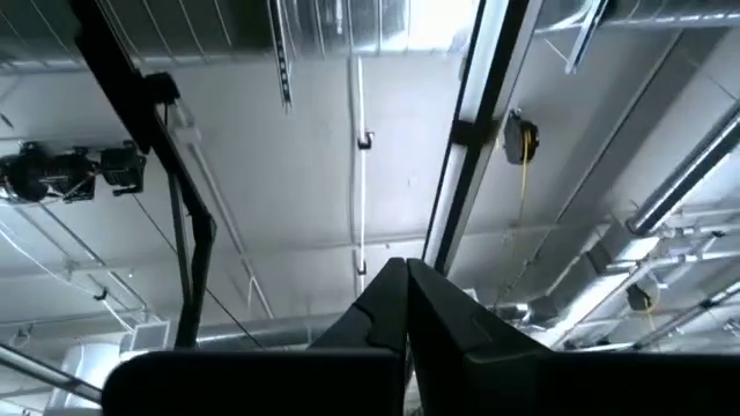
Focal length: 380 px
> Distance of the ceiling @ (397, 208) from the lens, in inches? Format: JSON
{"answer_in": 111.5}
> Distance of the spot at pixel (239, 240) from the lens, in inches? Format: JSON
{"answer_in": 118.6}
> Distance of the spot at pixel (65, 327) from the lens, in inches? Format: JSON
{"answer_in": 126.2}
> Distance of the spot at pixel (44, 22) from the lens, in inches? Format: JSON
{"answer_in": 52.1}
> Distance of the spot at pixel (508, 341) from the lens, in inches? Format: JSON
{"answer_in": 2.4}
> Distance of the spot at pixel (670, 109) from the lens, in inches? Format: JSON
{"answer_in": 94.8}
